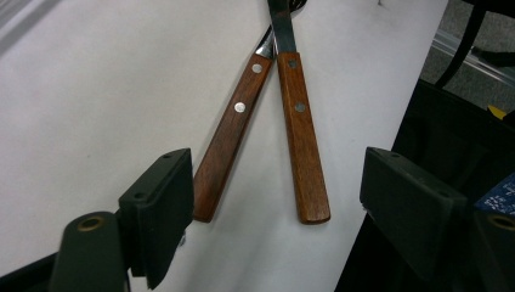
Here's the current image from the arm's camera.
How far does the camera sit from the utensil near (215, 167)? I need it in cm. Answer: Approximately 13.3 cm.
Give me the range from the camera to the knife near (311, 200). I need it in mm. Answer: Maybe 134 mm.
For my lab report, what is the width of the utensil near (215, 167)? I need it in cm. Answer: My estimate is 1.4 cm.
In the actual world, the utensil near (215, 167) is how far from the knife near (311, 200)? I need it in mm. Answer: My estimate is 51 mm.
